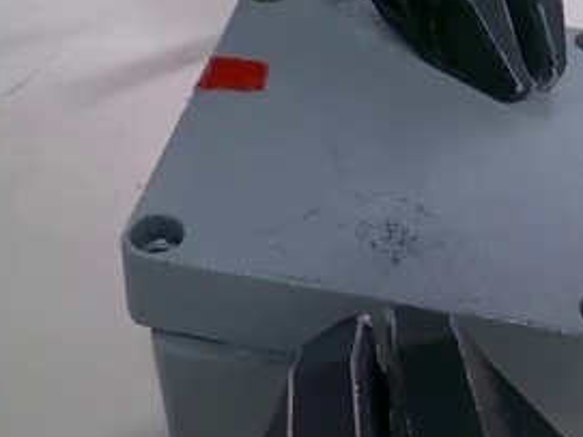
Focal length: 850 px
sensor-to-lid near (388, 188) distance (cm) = 11.9
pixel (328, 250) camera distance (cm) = 10.9
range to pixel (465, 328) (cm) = 10.1
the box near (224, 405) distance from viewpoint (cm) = 12.4
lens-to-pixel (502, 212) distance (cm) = 11.6
